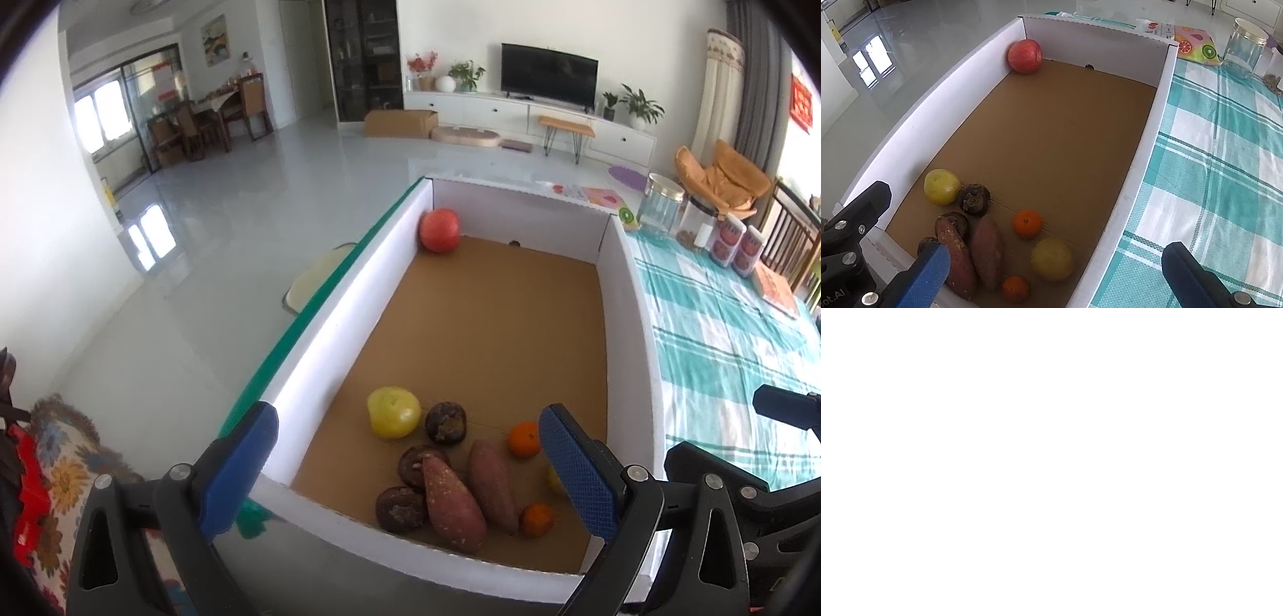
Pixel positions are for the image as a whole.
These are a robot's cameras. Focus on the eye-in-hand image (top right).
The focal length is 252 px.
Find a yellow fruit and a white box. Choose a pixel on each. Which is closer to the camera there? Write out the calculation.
Yellow fruit: pixel (1051, 260), depth: about 25.2 cm
White box: pixel (953, 118), depth: about 38.5 cm
Depths: 25.2 < 38.5
Closer to the camera: yellow fruit
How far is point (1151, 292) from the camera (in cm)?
25.4
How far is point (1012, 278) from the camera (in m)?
0.252
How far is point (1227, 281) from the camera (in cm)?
24.3
